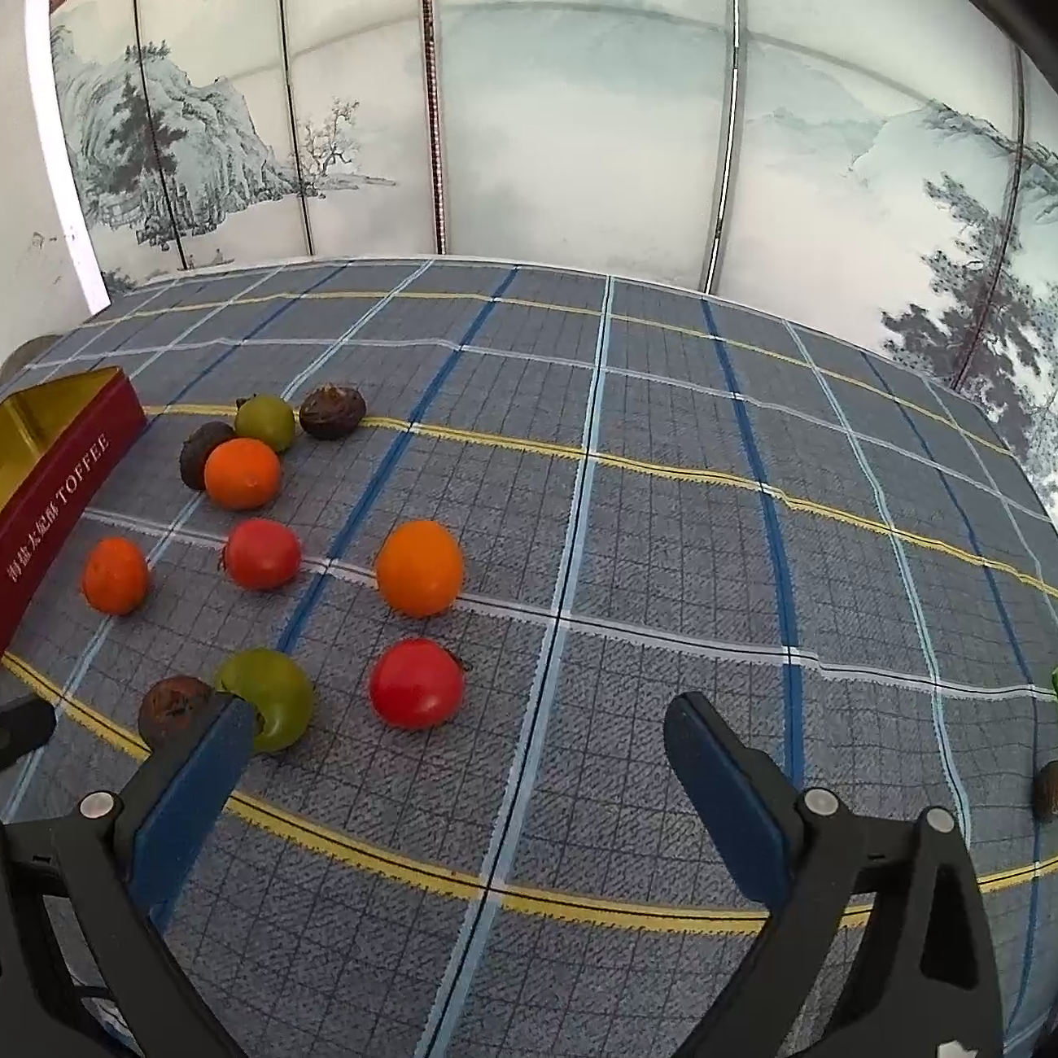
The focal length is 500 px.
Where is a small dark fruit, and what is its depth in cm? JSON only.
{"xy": [333, 413], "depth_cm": 27.4}
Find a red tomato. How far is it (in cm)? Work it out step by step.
Position in the image: (414, 684)
Edge pixels: (369, 683), (463, 683)
Size in pixels = 463 - 369 = 94 px
Actual size ~ 3.2 cm
Depth = focal length * actual size / size in pixels = 500 * 3.2 / 94 = 17.0 cm
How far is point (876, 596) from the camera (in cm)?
19.4
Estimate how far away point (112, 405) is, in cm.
27.8
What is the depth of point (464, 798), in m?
0.155
